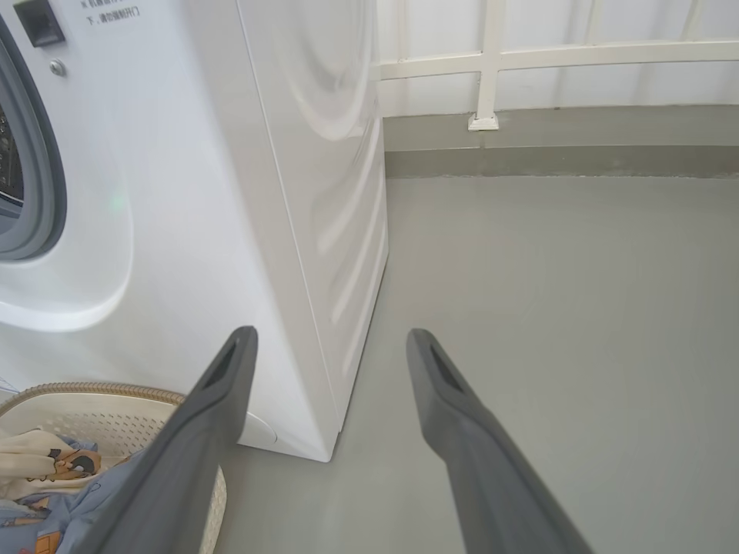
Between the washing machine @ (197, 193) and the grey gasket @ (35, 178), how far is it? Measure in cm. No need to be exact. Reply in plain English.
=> About 14 cm.
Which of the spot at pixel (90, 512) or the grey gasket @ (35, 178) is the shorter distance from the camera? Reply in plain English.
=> Going with the grey gasket @ (35, 178).
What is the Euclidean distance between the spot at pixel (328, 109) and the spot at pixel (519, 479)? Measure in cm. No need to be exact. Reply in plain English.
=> Best guess: 32 cm.
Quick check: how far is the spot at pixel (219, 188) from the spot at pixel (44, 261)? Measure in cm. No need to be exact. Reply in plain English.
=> Roughly 24 cm.
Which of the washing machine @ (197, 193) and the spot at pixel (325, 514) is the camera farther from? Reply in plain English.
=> Looks like the spot at pixel (325, 514).
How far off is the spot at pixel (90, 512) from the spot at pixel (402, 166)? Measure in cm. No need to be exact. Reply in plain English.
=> About 88 cm, straight-line.
